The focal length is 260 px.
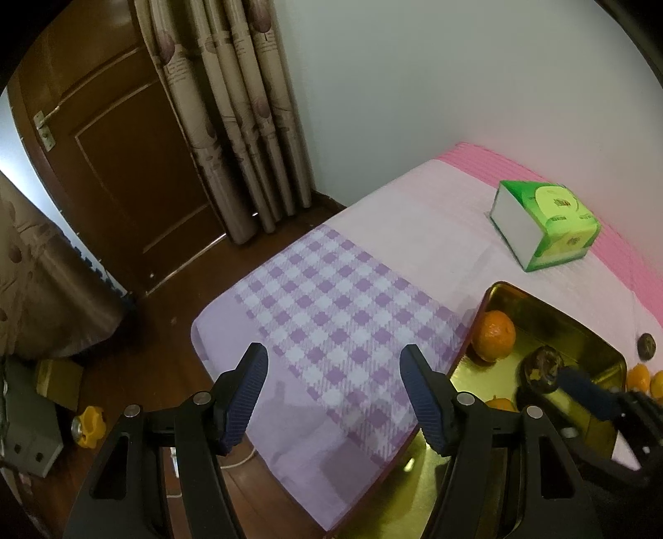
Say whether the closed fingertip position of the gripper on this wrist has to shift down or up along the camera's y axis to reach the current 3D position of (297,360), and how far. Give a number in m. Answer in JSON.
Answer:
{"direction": "down", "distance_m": 0.035}

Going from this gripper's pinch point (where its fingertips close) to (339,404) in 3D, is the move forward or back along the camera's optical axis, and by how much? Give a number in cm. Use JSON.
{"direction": "forward", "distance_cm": 5.4}

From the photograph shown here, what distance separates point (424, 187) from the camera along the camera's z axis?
0.34 m

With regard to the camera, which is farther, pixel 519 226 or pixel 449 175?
pixel 449 175

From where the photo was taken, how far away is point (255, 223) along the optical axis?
1.07 metres

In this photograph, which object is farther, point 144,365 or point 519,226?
point 144,365

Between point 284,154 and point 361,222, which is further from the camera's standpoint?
point 284,154

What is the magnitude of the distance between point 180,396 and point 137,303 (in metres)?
0.59

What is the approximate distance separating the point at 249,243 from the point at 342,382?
100.9 centimetres

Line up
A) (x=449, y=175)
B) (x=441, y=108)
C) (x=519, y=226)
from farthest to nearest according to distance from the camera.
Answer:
1. (x=441, y=108)
2. (x=449, y=175)
3. (x=519, y=226)

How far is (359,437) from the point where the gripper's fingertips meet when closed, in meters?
0.09

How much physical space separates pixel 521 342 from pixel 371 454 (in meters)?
0.16

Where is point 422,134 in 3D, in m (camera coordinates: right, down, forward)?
(0.221, -0.359, 0.527)

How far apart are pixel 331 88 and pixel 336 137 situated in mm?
183

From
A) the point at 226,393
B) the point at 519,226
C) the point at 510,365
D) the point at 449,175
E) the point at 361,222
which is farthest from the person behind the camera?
the point at 449,175

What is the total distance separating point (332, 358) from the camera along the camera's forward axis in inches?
8.25

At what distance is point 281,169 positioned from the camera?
3.114 ft

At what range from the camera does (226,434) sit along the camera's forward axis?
0.207 feet

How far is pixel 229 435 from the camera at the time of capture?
2.56 inches

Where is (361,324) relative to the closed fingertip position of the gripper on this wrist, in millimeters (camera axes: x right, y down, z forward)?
(26, 5, 95)

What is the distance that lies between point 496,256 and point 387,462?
24.1 centimetres

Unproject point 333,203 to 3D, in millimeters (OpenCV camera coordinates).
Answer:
(2, -336, 1080)

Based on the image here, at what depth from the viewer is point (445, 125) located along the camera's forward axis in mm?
460

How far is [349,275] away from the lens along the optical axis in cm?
26.0

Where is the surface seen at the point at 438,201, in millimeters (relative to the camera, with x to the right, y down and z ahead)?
(145, -108, 317)

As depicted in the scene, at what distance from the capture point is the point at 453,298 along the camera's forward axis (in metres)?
0.23

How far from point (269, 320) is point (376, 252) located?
0.439 feet
